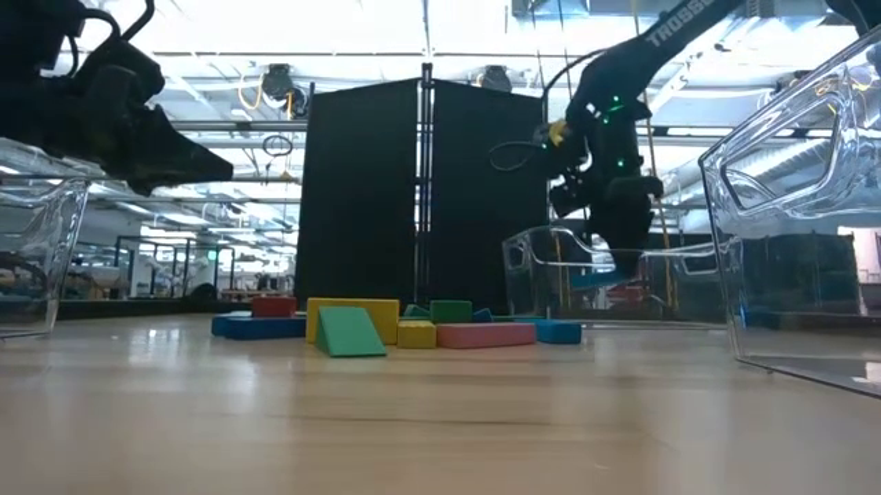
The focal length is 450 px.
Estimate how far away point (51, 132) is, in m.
0.369
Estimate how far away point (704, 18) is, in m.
0.513
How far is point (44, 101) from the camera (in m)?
0.364
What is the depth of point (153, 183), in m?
0.431
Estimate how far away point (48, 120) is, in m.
0.365
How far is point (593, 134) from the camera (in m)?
0.567
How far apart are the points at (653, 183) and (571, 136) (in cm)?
14.6
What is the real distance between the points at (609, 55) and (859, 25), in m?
0.235
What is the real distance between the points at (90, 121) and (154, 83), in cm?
14.0
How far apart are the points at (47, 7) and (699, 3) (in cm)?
64.0
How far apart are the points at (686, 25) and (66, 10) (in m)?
0.620
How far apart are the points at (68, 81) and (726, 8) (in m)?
0.667
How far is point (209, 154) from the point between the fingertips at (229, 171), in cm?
2.5
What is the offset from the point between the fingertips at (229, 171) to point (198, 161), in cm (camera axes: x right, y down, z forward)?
-1.5, -0.4, -2.7
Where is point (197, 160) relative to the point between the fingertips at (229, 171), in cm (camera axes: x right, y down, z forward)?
-1.6, -0.5, -2.7
